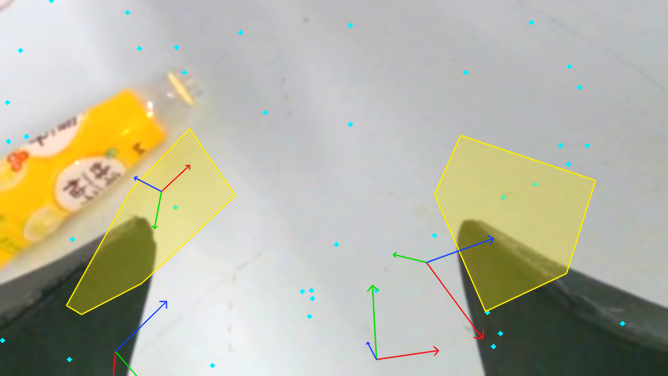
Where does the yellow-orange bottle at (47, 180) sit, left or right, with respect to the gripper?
Left
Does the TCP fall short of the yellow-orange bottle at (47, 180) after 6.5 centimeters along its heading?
Yes
